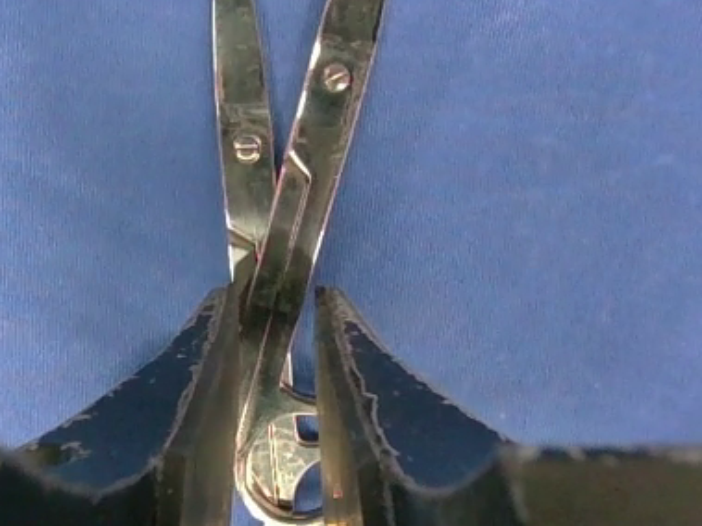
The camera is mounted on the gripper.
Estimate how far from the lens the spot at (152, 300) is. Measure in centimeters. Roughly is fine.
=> Looks like 15 centimeters.
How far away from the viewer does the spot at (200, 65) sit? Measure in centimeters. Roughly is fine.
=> The depth is 14 centimeters.
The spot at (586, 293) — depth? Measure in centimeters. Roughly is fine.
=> I'd say 17 centimeters.
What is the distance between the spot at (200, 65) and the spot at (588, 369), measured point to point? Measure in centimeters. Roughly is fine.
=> About 10 centimeters, straight-line.
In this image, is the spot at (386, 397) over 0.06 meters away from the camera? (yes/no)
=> Yes
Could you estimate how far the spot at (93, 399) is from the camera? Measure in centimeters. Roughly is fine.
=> The camera is 16 centimeters from the spot at (93, 399).
